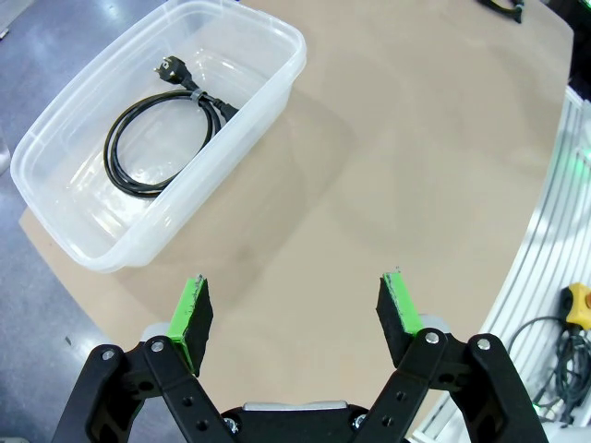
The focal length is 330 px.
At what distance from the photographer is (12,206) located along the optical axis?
1.28 metres

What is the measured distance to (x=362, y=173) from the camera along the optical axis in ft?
1.35

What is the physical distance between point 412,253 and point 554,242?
17.35 inches

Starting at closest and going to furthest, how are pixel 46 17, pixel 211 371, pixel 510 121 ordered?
1. pixel 211 371
2. pixel 510 121
3. pixel 46 17

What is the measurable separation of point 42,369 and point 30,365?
0.296 feet

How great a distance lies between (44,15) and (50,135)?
264.4 centimetres

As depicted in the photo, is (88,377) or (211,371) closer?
(88,377)

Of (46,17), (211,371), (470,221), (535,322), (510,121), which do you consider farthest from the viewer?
(46,17)

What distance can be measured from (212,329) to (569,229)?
74.2 centimetres

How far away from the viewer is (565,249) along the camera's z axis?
1.820ft

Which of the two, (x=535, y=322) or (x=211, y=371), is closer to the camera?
(x=211, y=371)

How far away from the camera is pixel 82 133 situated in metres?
0.36

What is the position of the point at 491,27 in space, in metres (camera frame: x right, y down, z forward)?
(0.407, -0.414, 0.519)

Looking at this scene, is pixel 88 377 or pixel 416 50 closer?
pixel 88 377

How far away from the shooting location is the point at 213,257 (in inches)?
14.76

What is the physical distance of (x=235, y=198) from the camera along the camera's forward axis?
394 mm

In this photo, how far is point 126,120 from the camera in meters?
0.39

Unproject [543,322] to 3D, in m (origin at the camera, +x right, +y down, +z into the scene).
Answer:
(0.490, 0.189, 0.513)

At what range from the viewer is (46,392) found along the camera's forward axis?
1.07 m

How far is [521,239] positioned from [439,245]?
0.14 m

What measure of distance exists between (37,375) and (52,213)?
1401 millimetres

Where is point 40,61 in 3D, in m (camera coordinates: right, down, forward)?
(-1.673, -1.086, 1.531)

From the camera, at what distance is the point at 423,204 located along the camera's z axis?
1.328 feet
